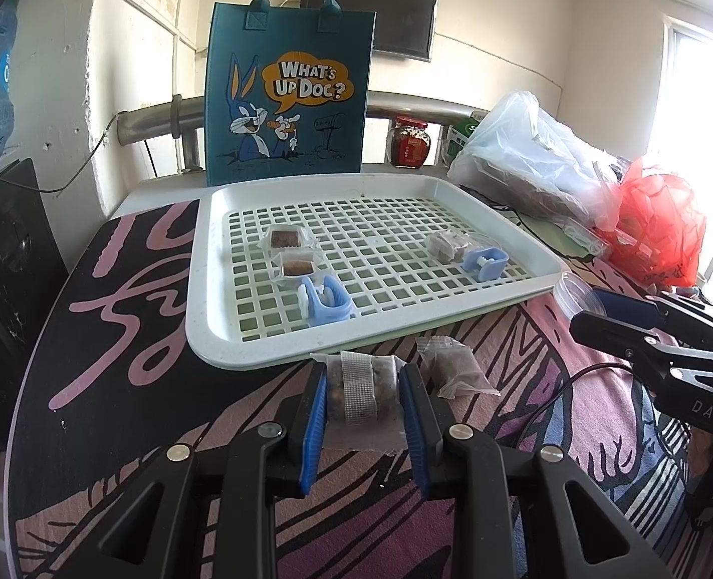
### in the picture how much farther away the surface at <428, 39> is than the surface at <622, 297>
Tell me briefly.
Around 44 inches deeper.

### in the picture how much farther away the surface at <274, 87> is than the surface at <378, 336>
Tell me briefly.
Around 9 inches deeper.

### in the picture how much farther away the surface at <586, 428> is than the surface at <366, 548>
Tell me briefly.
Around 2 inches deeper.

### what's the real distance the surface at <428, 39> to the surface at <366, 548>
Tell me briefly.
Somewhere around 76 inches.

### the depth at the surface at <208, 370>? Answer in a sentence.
The depth is 7 inches.

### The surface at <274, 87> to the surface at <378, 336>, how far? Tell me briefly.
About 17 inches, straight-line.

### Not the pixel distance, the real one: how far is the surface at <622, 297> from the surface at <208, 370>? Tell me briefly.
Best guess: 10 inches.

